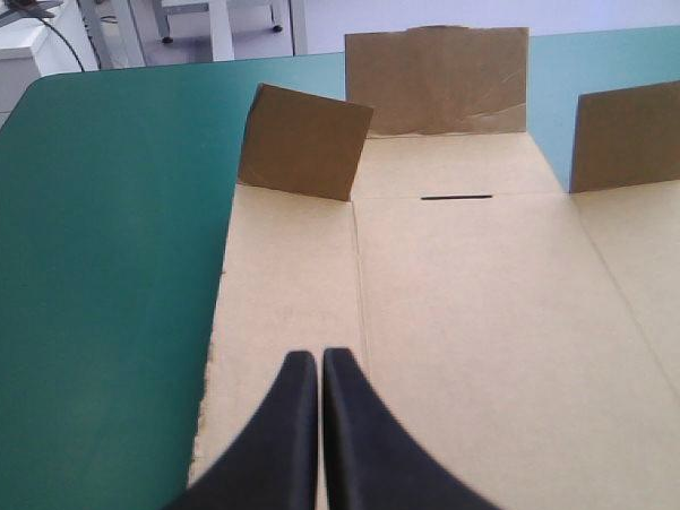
Side of the brown board at x=628, y=127 with respect to the end effector: left or right?
right

Distance from the jaw tips to the brown board at x=628, y=127 along the approach axis in mm? Leave out the unit.
352

